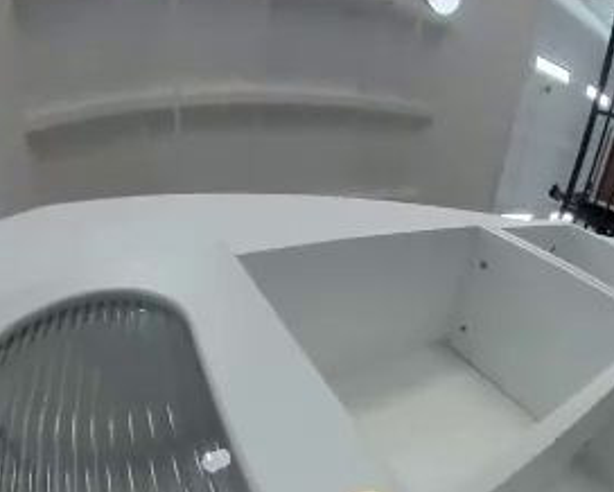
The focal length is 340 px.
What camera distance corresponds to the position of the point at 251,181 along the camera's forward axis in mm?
4290

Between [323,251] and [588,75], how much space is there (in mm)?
6562

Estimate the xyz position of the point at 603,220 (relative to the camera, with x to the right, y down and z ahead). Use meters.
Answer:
(3.293, -0.544, 3.122)

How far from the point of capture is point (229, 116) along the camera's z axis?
13.024ft

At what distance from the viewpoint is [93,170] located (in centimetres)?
359.1

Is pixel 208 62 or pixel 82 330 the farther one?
pixel 208 62

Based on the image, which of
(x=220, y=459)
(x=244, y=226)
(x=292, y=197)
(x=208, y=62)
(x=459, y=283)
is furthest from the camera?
(x=208, y=62)

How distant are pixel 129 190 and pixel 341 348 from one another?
394.7 centimetres

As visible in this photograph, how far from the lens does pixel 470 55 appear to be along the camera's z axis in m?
4.316

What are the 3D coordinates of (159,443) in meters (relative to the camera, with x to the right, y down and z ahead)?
(-0.077, 0.090, 0.145)

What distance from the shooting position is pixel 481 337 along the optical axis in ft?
1.679

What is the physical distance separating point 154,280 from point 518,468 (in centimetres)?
30.1

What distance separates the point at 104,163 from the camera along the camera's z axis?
3620 mm

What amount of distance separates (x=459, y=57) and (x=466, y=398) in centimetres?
517.7

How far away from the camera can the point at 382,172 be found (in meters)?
4.887

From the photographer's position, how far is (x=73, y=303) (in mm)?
264

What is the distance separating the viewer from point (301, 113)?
4248 millimetres

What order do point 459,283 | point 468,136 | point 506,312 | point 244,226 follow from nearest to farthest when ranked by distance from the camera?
point 506,312 → point 459,283 → point 244,226 → point 468,136

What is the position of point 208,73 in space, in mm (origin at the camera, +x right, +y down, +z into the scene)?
(-1060, -1863, 3748)

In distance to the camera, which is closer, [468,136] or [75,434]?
[75,434]

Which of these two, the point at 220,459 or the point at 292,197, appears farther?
the point at 292,197

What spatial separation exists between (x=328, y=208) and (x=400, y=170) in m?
3.874

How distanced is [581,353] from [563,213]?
430.6 cm
